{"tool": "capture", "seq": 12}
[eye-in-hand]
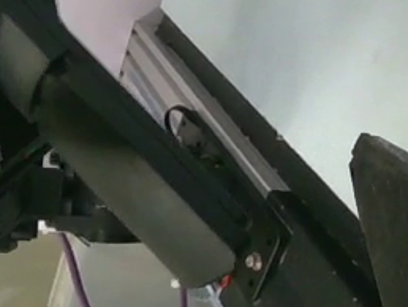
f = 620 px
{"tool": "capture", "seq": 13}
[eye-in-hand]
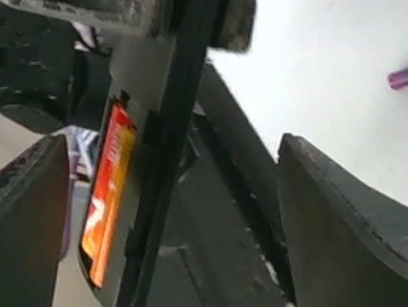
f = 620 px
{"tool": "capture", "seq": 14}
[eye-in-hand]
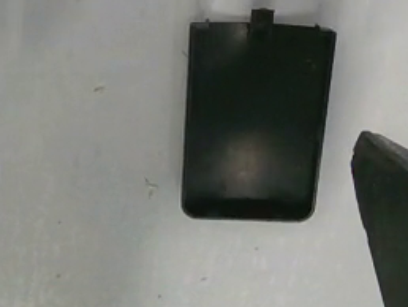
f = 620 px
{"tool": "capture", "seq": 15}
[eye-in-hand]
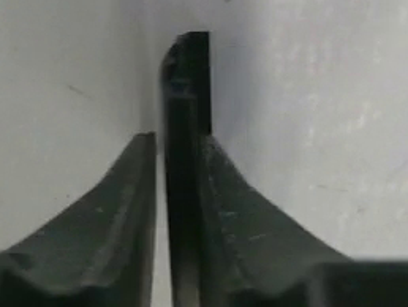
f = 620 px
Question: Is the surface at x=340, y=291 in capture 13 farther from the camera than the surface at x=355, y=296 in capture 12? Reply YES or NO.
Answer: NO.

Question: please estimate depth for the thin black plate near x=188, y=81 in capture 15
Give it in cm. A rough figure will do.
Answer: 14 centimeters.

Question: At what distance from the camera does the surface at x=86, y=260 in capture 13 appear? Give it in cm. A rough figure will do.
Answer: 17 centimeters.

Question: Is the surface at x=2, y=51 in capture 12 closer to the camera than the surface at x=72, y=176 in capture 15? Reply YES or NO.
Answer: YES.

